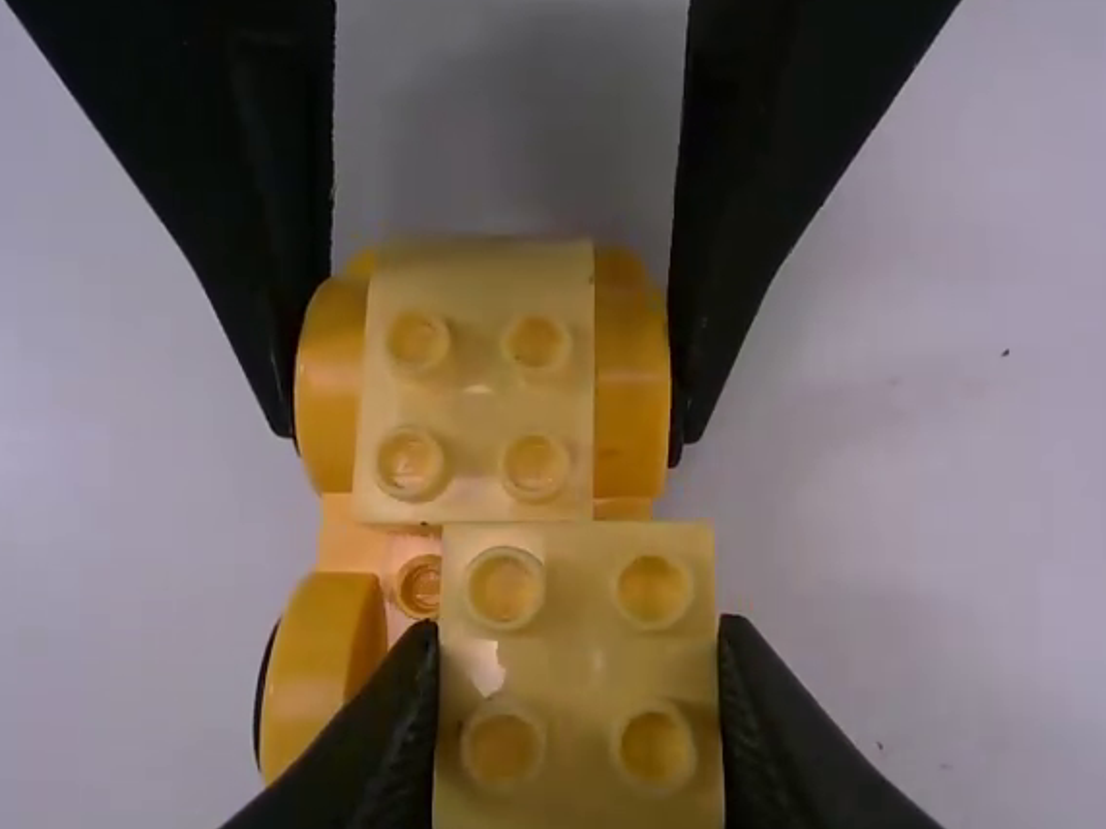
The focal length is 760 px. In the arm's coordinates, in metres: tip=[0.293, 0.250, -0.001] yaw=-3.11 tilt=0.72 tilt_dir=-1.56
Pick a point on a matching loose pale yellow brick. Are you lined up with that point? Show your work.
Matching loose pale yellow brick: at (576, 688)
Going straight down, the gripper lands at: (583, 665)
Offset right in the picture ≈ -0.001 m
Offset up in the picture ≈ -0.001 m
Picture right, in the arm's axes = (cos(yaw), sin(yaw)) = (cos(-3.11), sin(-3.11)) = (-1.000, -0.032)
Picture up, in the arm's axes = (-sin(yaw), cos(yaw)) = (0.032, -1.000)
Move = offset right · picture right + offset up · picture up = -0.001 · (-1.000, -0.032) + (-0.001) · (0.032, -1.000) = (0.001, 0.001) m
New position = tip + move = (0.293, 0.250) + (0.001, 0.001) = (0.294, 0.251) m
Distance to move = √(0.001² + 0.001²) = 0.001 m
Lined up (within 0.02 m)? 0.001 < 0.02, so yes
